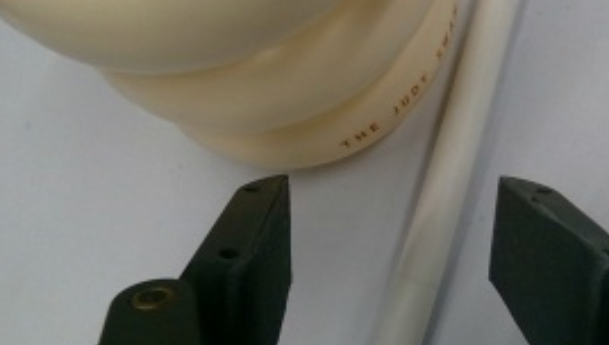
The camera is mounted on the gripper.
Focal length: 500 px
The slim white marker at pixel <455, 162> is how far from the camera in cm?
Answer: About 14.5 cm.
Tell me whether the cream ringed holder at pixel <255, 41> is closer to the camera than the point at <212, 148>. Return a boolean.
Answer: True
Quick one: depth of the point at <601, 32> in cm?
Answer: Maybe 14.7 cm.
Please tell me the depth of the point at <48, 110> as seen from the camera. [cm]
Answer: Roughly 20.9 cm.
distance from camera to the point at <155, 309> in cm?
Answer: Close to 6.8 cm.
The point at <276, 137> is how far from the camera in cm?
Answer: About 13.7 cm from the camera.
